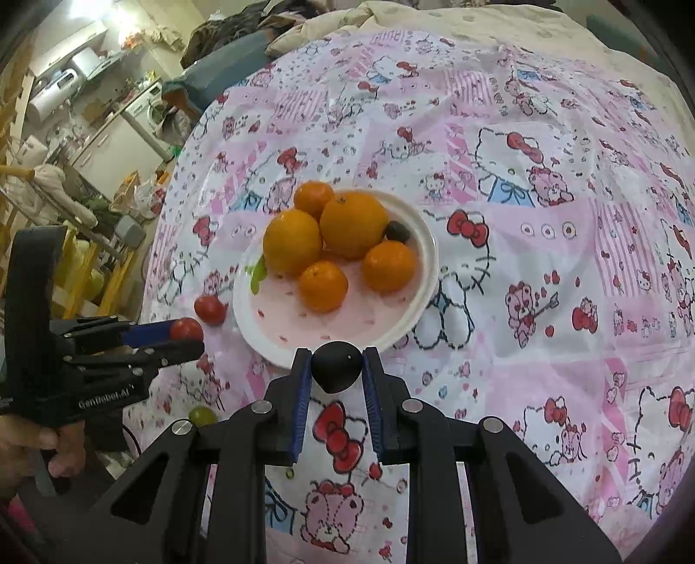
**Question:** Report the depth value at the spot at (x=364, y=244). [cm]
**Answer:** 23.7 cm

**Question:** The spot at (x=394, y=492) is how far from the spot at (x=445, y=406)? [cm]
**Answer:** 7.2 cm

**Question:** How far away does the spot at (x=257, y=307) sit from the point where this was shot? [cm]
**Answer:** 25.7 cm

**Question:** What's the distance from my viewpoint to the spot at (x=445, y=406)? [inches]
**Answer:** 6.6 in

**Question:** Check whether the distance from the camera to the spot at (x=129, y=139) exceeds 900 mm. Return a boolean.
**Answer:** true

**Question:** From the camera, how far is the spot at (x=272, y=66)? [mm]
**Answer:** 437 mm

